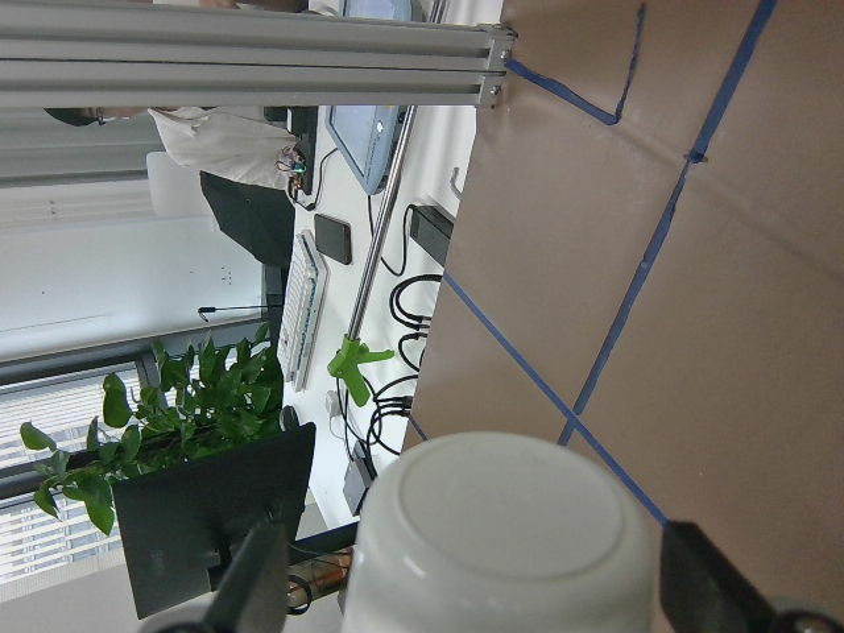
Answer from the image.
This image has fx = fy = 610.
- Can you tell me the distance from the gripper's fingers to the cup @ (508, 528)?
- Roughly 5.6 centimetres.
